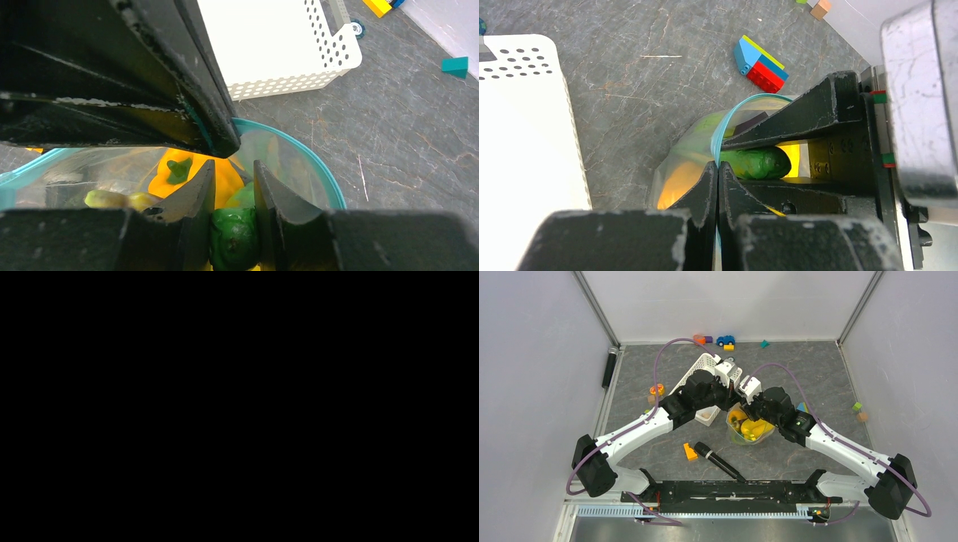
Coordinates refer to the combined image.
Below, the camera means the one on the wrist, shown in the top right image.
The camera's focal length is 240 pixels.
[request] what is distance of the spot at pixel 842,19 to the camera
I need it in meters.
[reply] ~0.578 m
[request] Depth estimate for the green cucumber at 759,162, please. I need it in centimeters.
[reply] ~15.8 cm
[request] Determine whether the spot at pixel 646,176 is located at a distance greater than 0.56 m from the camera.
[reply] no
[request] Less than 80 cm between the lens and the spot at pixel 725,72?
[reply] yes
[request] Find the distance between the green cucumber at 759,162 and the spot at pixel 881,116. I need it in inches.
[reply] ~3.1 in
